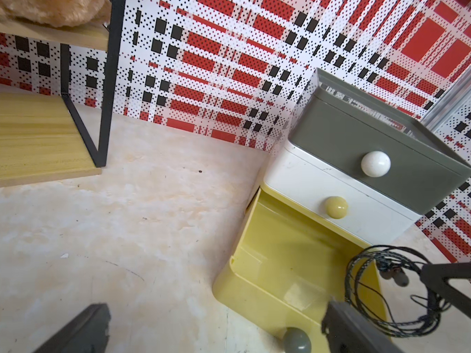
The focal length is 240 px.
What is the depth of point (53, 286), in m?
0.23
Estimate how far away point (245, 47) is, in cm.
48.6
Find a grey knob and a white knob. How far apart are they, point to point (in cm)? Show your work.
Grey knob: at (297, 346), depth ≈ 23.5 cm
White knob: at (376, 163), depth ≈ 26.7 cm
Gap in the image plane ≈ 20.1 cm
Depth gap = 26.7 - 23.5 = 3.2 cm
Straight-line distance = √(gap in the image plane² + depth gap²) = √(20.1² + 3.2²) = 20.4 cm
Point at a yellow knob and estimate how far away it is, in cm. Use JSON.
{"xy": [334, 204], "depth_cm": 31.0}
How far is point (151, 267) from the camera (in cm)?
27.7
